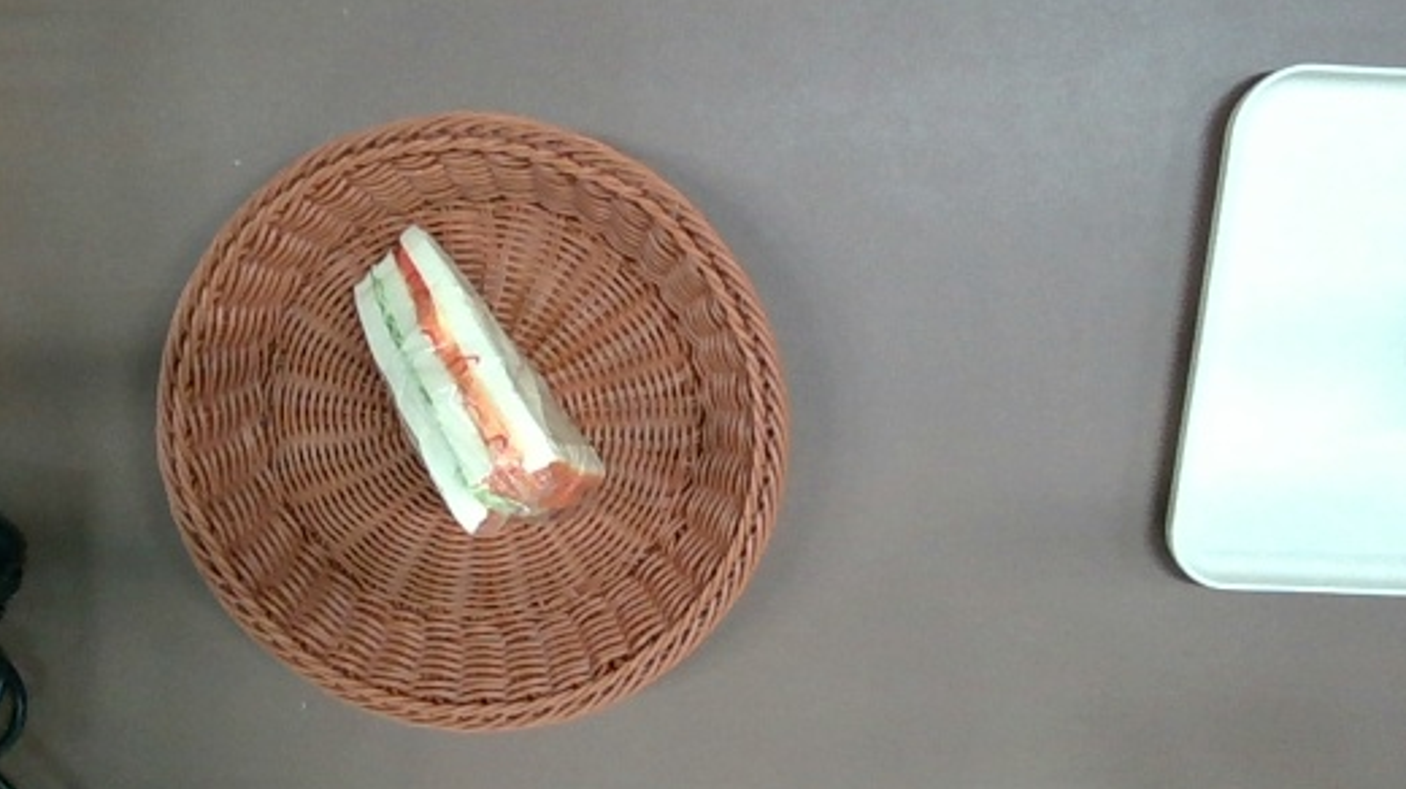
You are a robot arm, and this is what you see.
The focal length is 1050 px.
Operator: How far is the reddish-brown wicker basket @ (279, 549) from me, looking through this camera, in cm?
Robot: about 52.8cm
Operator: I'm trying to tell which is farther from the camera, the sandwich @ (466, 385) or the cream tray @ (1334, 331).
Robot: the cream tray
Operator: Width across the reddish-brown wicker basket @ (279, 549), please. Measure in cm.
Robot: about 29.1cm
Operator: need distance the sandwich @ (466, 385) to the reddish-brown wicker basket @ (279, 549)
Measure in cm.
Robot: about 16.5cm
